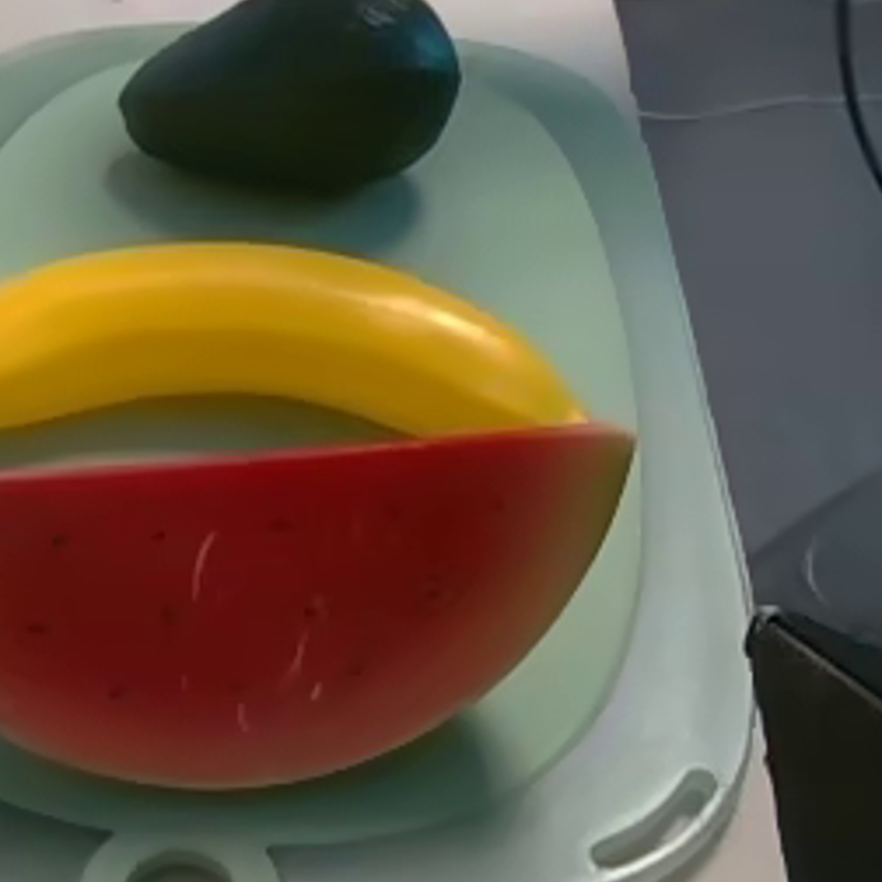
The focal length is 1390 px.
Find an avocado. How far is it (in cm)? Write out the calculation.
Position in the image: (323, 85)
Edges: (136, 146), (448, 42)
Size in the image = sqrt((448 - 136)**2 + (146 - 42)**2) = 329 px
Actual size ~ 9.1 cm
Distance = focal length * actual size / size in the image = 1390 * 9.1 / 329 = 38.4 cm
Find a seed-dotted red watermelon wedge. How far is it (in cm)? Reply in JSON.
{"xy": [229, 621], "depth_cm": 21.8}
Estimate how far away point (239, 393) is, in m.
0.327
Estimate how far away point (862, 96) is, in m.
2.099
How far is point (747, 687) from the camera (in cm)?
25.9
